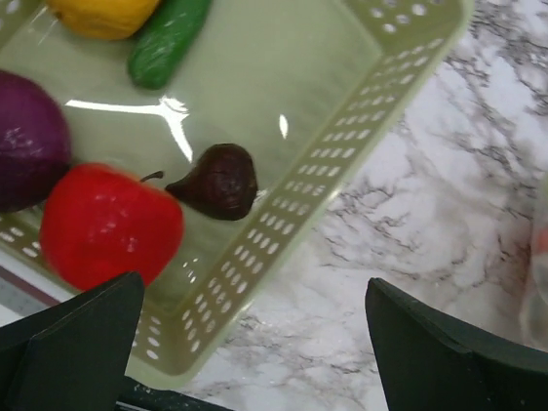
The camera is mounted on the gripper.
How far are the gripper fingertips from the red toy fruit at pixel column 111, row 225? Reply in plain English. Answer: I'd put it at 9.4 cm.
How far are the gripper fingertips from the green cucumber at pixel column 168, row 34? Reply in plain English. Answer: I'd put it at 17.0 cm.
How far are the gripper fingertips from the basket at pixel column 412, row 33? Reply in plain English. Answer: I'd put it at 21.9 cm.
